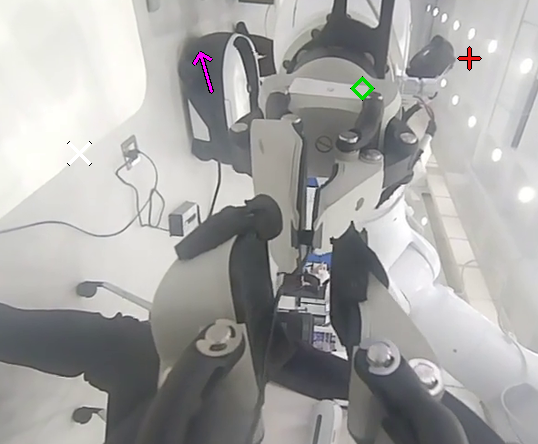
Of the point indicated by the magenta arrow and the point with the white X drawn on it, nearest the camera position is the point with the white X drawn on it.
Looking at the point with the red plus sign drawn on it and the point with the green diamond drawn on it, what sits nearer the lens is the point with the green diamond drawn on it.
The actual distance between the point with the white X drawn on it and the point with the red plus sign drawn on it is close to 702.0 centimetres.
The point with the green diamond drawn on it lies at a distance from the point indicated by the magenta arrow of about 226.0 centimetres.
